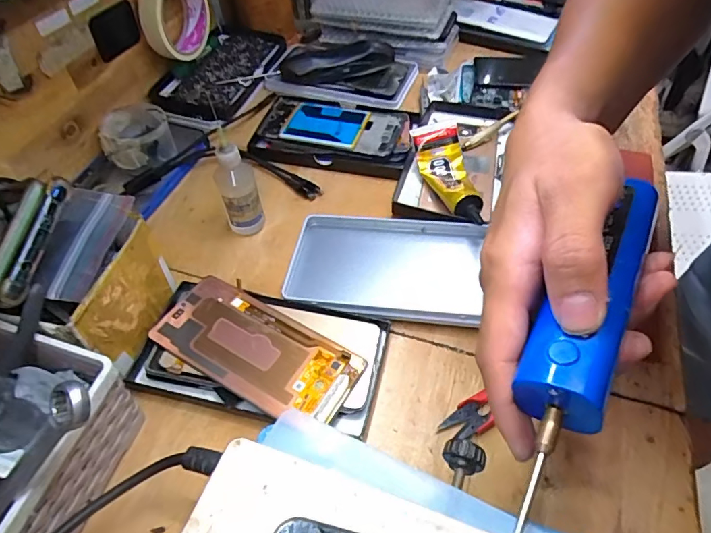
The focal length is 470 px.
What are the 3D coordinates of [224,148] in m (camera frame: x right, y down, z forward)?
(-0.107, -0.096, 0.387)

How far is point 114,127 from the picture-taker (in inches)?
19.55

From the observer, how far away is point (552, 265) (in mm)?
194

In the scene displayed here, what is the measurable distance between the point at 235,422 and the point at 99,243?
0.164m

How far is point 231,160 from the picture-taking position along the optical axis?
0.392 meters

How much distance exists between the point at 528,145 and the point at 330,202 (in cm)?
27.2

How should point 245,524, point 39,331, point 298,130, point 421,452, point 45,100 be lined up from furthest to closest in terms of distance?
point 298,130 > point 45,100 > point 421,452 > point 39,331 > point 245,524

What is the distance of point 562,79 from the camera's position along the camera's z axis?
26.2 cm

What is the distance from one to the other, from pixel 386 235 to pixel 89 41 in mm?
335

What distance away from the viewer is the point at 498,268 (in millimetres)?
213

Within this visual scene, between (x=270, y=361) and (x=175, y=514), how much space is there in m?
0.114

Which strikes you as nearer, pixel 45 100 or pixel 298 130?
pixel 45 100

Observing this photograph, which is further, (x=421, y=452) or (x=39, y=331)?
(x=421, y=452)

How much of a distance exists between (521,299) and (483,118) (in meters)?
0.377

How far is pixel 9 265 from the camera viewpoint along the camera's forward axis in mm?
256

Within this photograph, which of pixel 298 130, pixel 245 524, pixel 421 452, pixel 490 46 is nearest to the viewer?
pixel 245 524

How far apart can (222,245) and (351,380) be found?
0.191 metres

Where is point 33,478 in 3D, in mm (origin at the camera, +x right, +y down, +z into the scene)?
(-165, 109, 243)

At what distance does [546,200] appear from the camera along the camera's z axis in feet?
0.667

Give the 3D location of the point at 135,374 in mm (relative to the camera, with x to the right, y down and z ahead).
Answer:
(-165, 81, 356)

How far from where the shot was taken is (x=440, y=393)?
35.3 centimetres

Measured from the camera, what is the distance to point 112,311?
1.149ft
